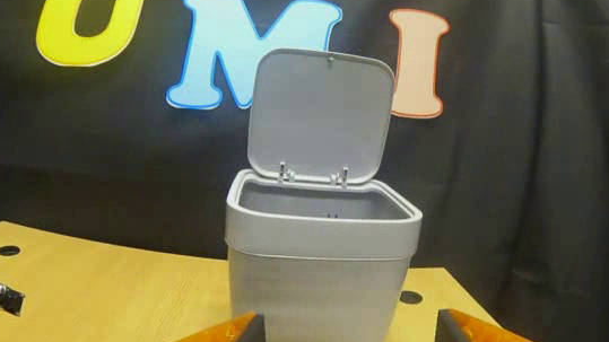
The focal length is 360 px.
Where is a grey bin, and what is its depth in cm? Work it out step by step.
Pixel: (323, 229)
Opposite edges: (226, 216), (420, 228)
Span in pixels = sqrt((420 - 226)^2 + (228 - 216)^2) = 194 px
Actual span ≈ 19.2 cm
Distance from the camera = focal length * actual span / span in pixels = 360 * 19.2 / 194 = 35.6 cm
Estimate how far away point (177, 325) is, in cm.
46.2
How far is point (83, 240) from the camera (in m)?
0.644
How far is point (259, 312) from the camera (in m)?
0.334
